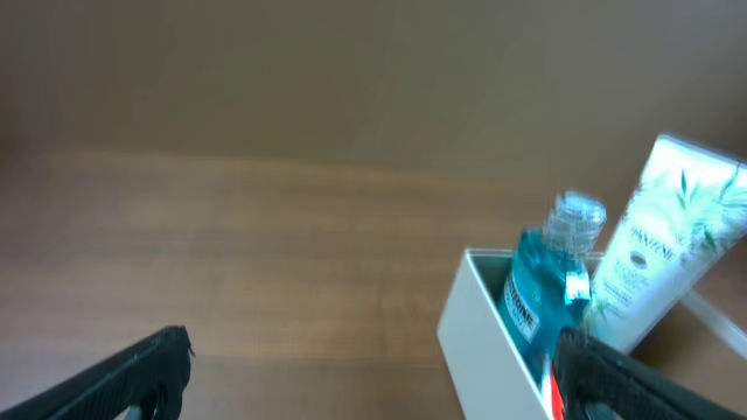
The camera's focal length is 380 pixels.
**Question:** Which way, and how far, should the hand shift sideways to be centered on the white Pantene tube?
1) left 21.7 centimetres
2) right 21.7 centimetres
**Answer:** 2

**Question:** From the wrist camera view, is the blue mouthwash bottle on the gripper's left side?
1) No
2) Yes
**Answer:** 1

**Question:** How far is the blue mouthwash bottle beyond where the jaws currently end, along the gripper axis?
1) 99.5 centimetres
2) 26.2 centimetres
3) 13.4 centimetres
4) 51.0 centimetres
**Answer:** 3

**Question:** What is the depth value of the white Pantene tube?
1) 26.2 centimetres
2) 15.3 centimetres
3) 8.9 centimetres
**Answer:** 1

